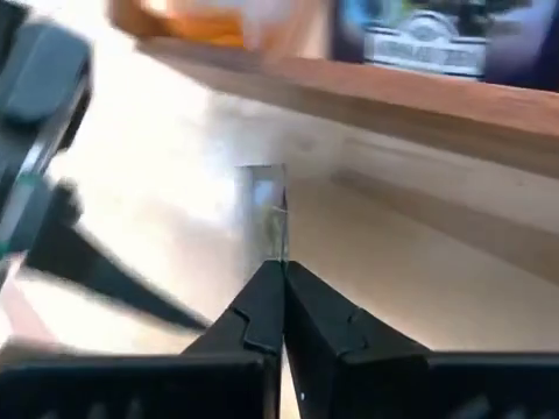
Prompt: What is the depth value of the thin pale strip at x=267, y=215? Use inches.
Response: 6.4 in

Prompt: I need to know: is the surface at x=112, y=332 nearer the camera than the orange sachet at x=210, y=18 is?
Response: No

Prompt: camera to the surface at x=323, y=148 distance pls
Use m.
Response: 0.152 m

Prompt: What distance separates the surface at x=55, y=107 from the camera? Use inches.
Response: 4.1 in

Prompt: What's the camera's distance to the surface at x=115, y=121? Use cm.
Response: 24.3 cm

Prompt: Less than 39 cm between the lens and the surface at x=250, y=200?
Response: Yes

